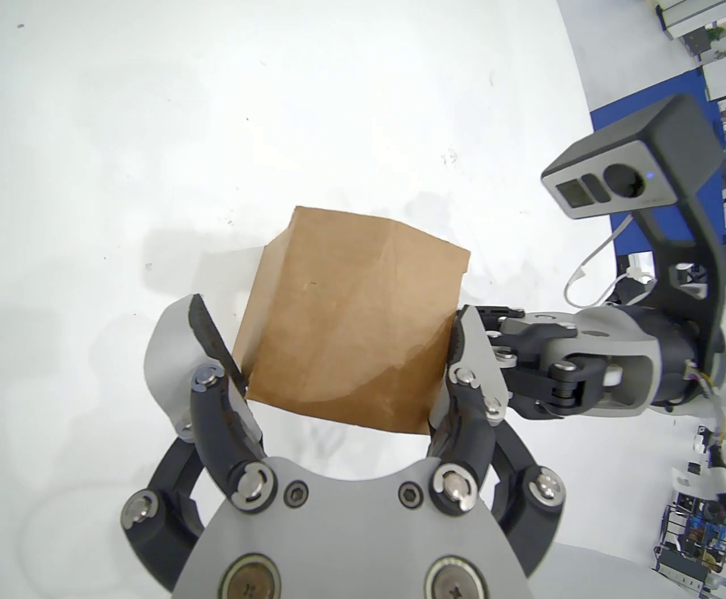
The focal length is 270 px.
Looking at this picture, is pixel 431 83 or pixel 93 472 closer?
pixel 93 472

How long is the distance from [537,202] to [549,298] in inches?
5.21

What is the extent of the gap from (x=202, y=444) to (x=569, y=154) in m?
0.197

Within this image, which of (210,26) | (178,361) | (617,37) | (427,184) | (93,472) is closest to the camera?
(178,361)

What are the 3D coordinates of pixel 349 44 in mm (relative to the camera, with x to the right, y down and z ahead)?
(-4, -219, 215)

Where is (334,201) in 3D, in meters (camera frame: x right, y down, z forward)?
(-0.015, -0.082, 0.210)

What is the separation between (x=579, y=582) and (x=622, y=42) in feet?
15.230

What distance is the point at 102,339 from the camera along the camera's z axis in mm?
139

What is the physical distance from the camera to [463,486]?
5.6 cm

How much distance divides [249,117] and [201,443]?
201 mm

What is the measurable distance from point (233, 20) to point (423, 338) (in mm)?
246

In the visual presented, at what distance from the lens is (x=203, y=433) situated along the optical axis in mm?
66

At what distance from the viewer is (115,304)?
14.2 cm

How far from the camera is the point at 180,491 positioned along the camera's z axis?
7.5 cm

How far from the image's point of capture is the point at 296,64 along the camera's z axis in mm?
195

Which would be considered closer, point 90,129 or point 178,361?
point 178,361

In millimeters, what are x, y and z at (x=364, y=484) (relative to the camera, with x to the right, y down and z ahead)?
(2, 40, 60)

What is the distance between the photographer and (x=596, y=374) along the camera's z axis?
0.112m

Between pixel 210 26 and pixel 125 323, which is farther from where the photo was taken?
pixel 210 26

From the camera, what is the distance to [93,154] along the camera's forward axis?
13.7cm

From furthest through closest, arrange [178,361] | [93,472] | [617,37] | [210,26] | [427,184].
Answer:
[617,37], [427,184], [210,26], [93,472], [178,361]

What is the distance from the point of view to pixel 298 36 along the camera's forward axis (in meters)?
0.195

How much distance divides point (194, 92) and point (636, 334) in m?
0.280
